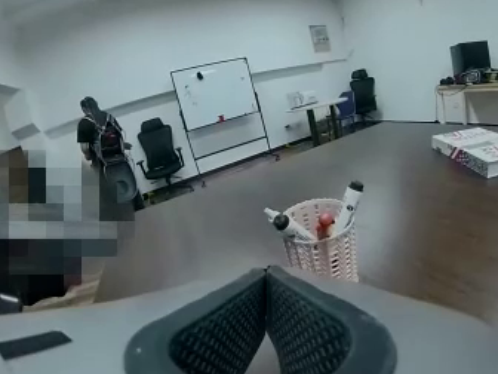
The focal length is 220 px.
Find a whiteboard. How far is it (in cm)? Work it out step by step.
Position in the image: (215, 92)
Endpoints: (178, 102), (251, 83)
Size in the image = √((251 − 178)² + (102 − 83)²) = 75 px
True size ≈ 118.6 cm
Distance from the camera = focal length × true size ÷ size in the image = 220 × 118.6 ÷ 75 = 347.9 cm
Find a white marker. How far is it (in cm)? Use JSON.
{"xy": [353, 193], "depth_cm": 21.5}
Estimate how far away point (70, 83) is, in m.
2.518
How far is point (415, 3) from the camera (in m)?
2.839
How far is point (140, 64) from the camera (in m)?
2.920
